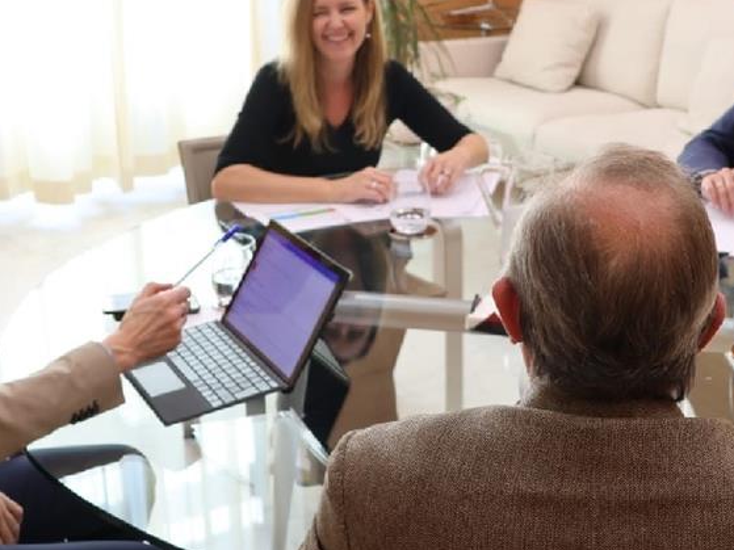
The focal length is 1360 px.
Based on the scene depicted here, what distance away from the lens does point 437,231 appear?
9.31ft

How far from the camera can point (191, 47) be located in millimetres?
5732

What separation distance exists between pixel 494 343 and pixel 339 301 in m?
0.29

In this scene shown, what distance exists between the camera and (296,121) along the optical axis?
10.5ft

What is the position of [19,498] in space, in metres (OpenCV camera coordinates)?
(-0.57, 0.36, 2.29)

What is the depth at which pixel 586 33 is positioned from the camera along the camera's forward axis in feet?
18.5

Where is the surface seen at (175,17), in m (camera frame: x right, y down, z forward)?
(-0.79, -1.06, 5.66)

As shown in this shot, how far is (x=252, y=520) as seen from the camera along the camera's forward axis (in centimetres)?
191

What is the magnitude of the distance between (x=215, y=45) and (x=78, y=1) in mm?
621

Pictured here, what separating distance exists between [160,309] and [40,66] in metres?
3.51

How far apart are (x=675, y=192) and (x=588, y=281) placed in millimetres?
120

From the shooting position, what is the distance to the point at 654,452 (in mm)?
1179

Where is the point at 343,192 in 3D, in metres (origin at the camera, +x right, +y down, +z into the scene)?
(-0.05, -0.18, 2.97)

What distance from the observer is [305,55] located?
3195 mm

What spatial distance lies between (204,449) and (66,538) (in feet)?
1.19

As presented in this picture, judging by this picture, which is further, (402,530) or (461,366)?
(461,366)

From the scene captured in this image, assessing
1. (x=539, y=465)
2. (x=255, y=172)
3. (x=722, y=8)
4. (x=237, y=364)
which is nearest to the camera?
(x=539, y=465)

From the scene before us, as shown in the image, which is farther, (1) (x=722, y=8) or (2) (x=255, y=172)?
(1) (x=722, y=8)

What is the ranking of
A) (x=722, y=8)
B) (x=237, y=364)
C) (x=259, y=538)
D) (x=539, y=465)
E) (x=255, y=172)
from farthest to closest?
(x=722, y=8) > (x=255, y=172) > (x=237, y=364) > (x=259, y=538) > (x=539, y=465)

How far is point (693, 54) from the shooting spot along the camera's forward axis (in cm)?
517

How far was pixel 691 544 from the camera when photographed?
45.4 inches

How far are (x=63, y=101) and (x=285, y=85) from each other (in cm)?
251

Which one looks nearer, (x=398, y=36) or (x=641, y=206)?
(x=641, y=206)
